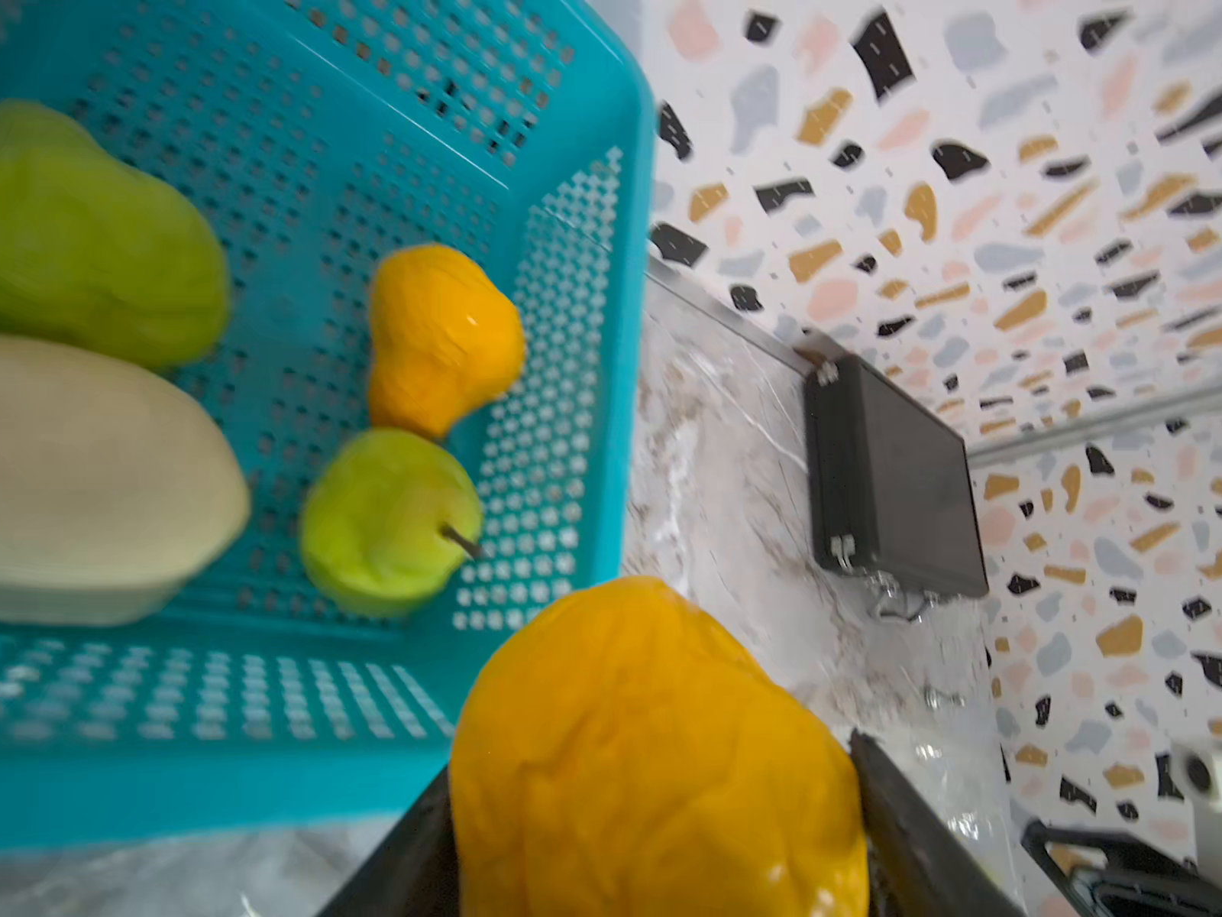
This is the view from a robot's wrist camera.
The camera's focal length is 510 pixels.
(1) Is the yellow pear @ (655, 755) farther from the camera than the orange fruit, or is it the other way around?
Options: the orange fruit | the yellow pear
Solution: the orange fruit
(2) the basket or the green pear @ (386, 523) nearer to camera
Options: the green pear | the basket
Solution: the green pear
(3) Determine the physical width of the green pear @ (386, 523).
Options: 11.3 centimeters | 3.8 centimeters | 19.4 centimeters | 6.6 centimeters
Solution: 6.6 centimeters
